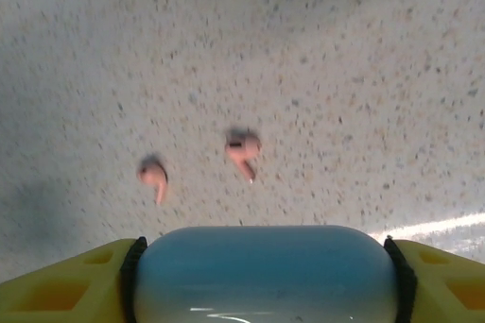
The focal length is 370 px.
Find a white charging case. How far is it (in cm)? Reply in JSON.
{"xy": [265, 281], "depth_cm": 7.0}
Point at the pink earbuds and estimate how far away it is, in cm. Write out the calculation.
Pixel: (153, 175)
Edges: (143, 163), (165, 193)
Apparent size = √((165 - 143)² + (193 - 163)²) = 37 px
Real size ≈ 2.8 cm
Distance = focal length × real size / apparent size = 370 × 2.8 / 37 = 28.0 cm
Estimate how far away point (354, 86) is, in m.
0.21
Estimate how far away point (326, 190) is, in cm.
23.5
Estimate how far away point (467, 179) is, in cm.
20.5
